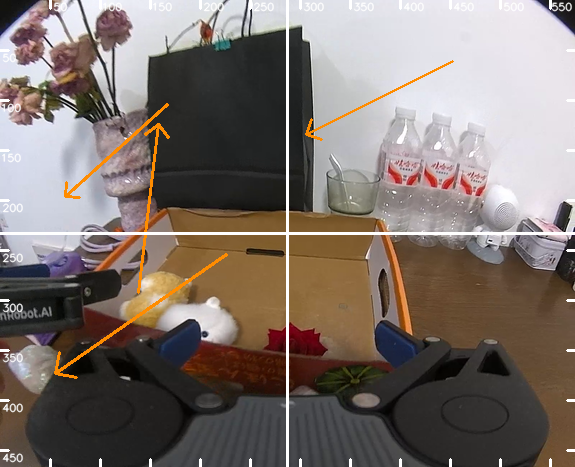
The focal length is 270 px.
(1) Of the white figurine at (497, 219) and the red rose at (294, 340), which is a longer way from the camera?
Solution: white figurine
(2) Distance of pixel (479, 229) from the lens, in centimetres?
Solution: 39.7
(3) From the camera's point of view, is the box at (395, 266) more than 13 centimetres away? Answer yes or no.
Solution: Yes
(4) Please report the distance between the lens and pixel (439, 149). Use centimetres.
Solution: 34.1
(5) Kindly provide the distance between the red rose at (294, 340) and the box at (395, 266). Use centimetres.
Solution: 12.6
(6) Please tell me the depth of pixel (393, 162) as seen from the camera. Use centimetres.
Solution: 36.1
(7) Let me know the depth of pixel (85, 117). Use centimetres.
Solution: 32.7
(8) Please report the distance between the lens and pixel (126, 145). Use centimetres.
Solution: 36.3
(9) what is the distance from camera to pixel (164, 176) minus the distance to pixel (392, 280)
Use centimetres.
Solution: 12.9
